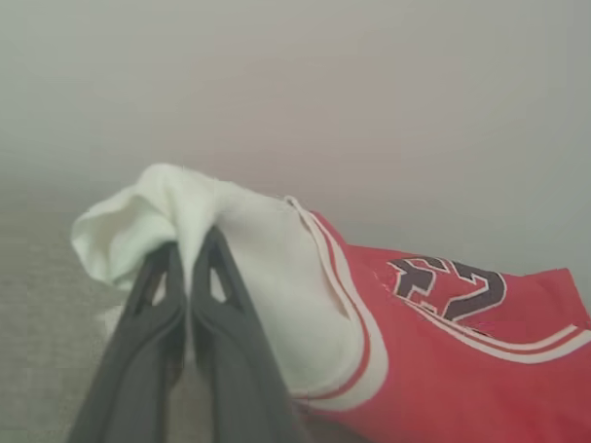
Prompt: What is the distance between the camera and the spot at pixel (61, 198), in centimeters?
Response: 44 centimeters.

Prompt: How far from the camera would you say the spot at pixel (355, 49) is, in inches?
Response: 16 inches.

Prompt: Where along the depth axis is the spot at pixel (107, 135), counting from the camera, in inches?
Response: 16 inches.

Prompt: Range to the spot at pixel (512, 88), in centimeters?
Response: 45 centimeters.

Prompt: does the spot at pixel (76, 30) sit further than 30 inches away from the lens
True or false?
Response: False.

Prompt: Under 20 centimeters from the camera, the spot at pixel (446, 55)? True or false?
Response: False.

